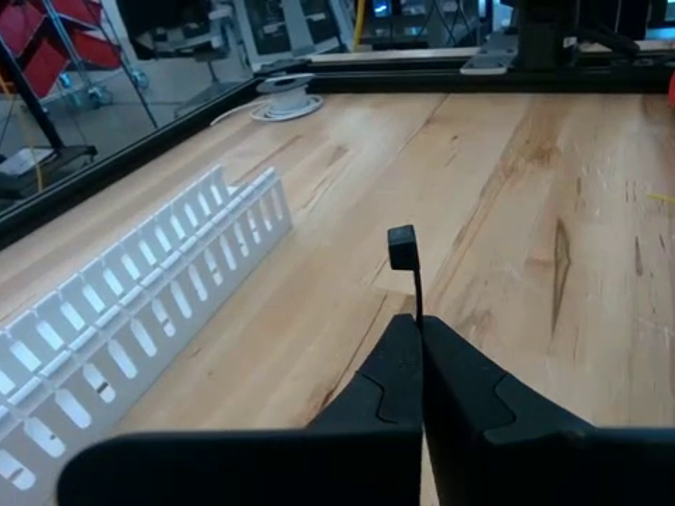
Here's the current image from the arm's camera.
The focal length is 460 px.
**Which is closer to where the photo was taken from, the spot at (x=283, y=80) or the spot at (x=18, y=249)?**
The spot at (x=18, y=249)

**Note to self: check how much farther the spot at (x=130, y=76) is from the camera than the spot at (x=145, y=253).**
3178 mm

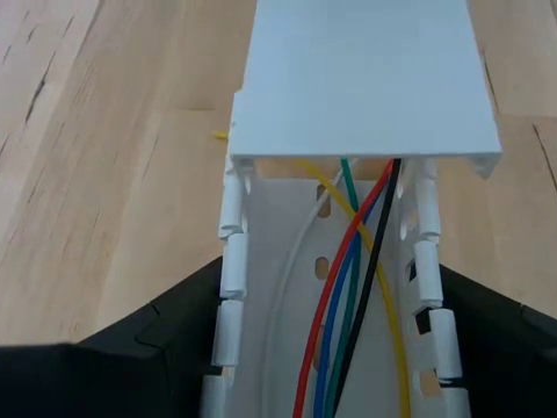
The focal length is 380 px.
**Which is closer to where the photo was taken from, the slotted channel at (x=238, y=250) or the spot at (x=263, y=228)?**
The slotted channel at (x=238, y=250)

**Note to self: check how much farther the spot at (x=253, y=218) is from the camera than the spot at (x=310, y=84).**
34 mm

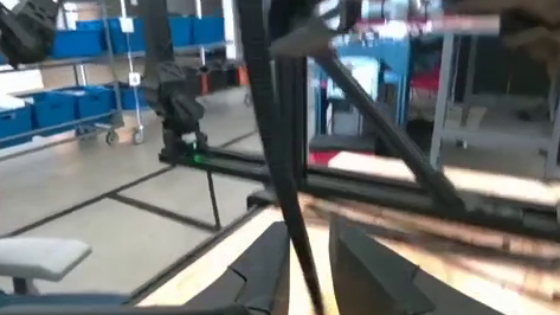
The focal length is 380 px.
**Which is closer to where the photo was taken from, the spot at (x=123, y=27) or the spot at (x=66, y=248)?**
The spot at (x=66, y=248)

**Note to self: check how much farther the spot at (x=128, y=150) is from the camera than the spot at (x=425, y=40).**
767 mm

